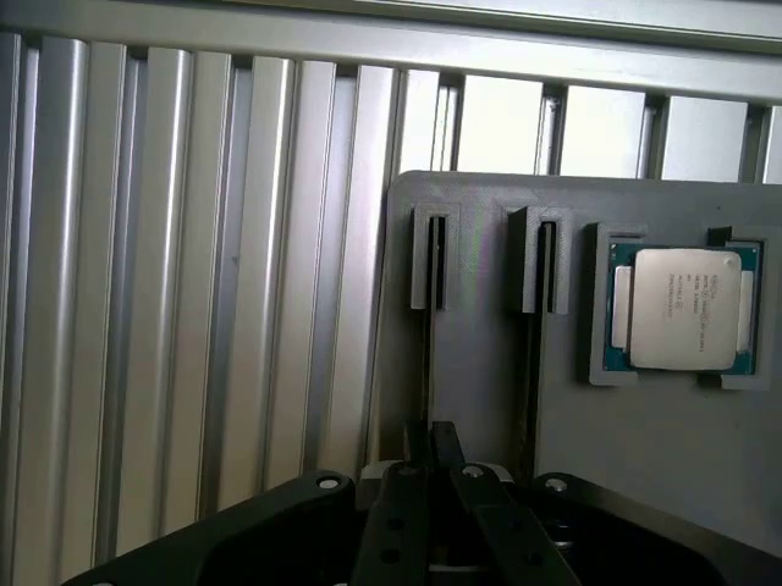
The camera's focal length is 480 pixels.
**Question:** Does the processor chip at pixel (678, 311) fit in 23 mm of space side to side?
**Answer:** no

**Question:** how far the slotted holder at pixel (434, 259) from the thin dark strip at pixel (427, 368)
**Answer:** Close to 40 mm.

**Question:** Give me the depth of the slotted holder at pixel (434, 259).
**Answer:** 163 mm from the camera.

